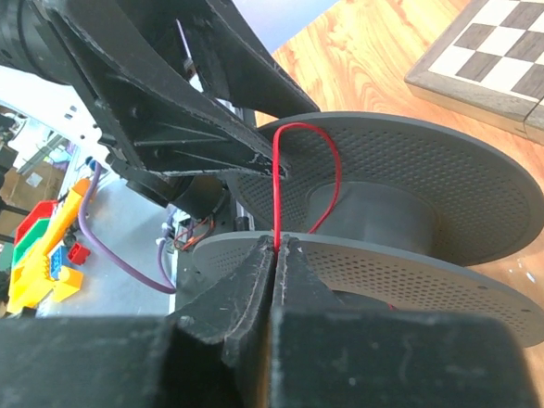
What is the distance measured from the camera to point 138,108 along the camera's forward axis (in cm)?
19.0

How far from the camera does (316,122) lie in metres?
0.19

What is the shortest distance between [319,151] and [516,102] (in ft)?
0.70

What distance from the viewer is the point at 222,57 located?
211 mm

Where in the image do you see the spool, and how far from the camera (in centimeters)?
(401, 186), 20.3 centimeters

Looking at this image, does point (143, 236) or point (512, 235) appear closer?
point (512, 235)

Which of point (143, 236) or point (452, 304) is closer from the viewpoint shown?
point (452, 304)

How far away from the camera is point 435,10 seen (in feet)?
1.52

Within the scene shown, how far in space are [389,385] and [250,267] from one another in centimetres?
8.0

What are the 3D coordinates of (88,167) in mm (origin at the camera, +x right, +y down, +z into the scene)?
(-440, -89, 972)

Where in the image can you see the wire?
[276,182]

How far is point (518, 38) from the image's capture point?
0.34m

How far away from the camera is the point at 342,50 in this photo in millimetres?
550

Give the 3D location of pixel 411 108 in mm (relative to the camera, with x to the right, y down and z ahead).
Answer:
(149, -103, 418)

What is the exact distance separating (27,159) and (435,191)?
1458mm

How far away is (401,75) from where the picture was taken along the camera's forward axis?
449mm

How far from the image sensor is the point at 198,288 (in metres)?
0.49

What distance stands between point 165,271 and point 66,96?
248mm

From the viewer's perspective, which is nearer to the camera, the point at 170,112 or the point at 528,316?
the point at 528,316
